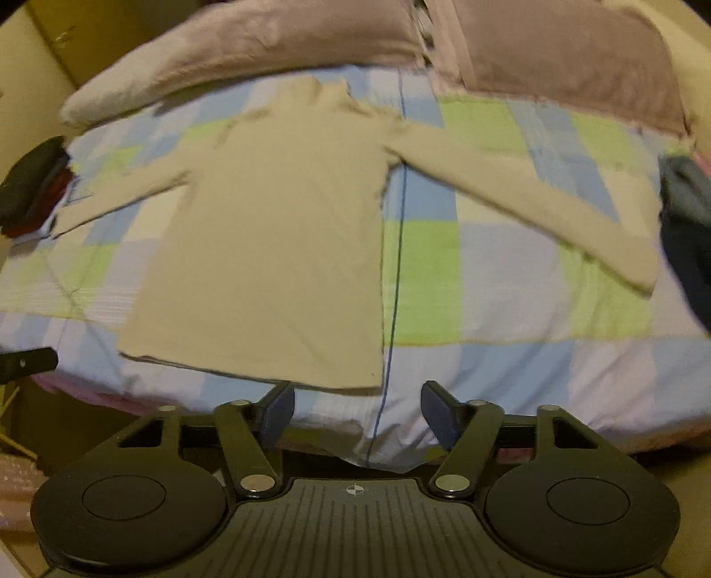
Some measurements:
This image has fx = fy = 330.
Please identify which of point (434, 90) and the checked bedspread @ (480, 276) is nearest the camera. The checked bedspread @ (480, 276)
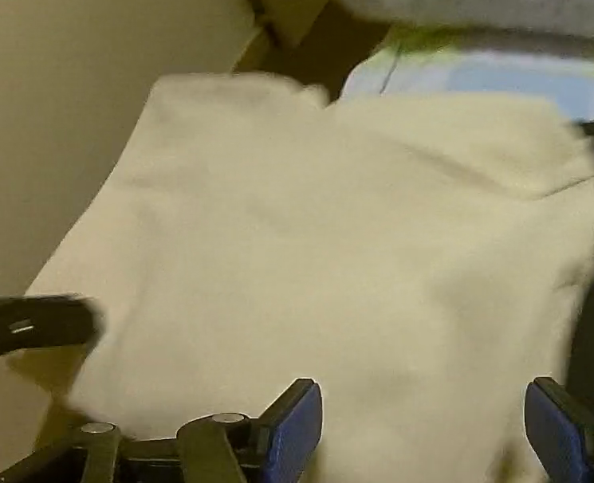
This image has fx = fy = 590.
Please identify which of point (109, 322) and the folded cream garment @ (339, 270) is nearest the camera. The folded cream garment @ (339, 270)
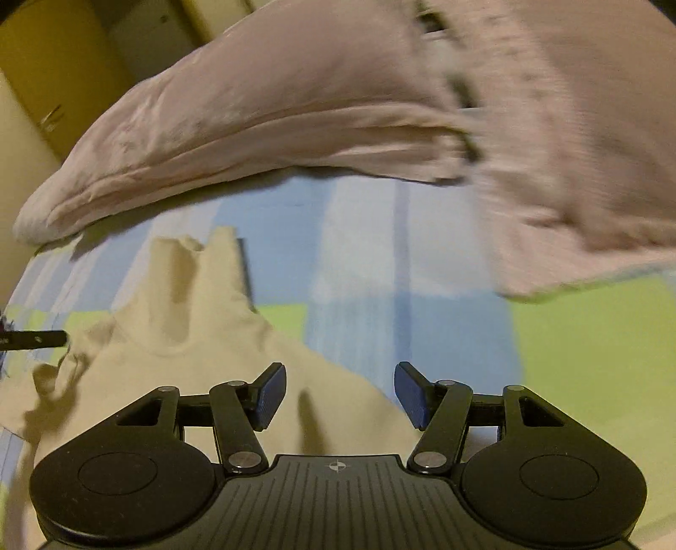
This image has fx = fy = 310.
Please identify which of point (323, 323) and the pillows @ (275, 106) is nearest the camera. Point (323, 323)
